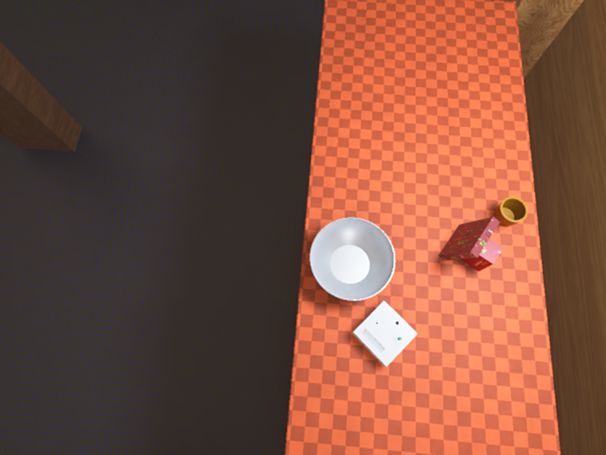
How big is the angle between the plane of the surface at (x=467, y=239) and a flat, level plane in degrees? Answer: 72 deg
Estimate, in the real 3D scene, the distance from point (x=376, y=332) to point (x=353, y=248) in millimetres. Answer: 181 millimetres
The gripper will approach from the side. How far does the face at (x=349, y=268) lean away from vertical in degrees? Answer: 90 deg
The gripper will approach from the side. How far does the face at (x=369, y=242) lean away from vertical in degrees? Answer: 46 deg
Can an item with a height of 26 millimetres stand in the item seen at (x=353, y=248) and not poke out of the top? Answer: Yes
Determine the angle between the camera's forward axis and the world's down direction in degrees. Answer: 18 deg
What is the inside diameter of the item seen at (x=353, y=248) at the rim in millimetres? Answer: 168 millimetres
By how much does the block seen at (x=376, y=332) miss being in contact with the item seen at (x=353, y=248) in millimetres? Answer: 28 millimetres
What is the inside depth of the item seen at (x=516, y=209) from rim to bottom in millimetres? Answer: 42 millimetres
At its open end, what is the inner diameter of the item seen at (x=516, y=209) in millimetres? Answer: 49 millimetres
